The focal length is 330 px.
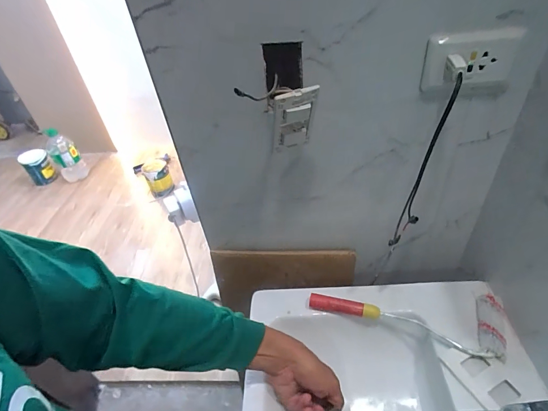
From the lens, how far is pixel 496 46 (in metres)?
0.421

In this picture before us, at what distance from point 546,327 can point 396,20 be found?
0.485m

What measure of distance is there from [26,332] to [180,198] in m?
0.775

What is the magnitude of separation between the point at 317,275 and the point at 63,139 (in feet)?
7.652

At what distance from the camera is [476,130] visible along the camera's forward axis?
0.509m

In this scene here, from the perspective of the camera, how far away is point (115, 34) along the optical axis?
124.4cm

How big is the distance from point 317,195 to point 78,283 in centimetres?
40.3

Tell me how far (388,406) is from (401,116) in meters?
0.473

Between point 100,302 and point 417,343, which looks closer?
point 100,302

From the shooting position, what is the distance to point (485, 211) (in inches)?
23.31

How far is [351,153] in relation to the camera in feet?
1.790

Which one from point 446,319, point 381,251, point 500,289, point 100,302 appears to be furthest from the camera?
point 381,251

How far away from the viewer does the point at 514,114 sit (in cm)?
48.4

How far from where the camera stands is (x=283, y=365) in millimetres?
474

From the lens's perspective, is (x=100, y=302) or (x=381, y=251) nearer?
(x=100, y=302)

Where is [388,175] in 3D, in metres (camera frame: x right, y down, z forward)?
(0.202, -0.054, 0.584)

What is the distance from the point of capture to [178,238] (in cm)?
214.2

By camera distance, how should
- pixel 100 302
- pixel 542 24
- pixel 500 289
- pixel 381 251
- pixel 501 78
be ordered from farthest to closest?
pixel 381 251, pixel 500 289, pixel 501 78, pixel 542 24, pixel 100 302

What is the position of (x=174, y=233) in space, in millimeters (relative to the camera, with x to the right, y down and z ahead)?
(-646, 181, 2132)

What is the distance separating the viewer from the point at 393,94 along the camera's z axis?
0.484 meters

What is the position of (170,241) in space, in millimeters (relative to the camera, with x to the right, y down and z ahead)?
(-678, 236, 2164)

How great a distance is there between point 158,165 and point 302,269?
1.704 m

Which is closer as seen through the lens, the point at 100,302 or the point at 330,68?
the point at 100,302
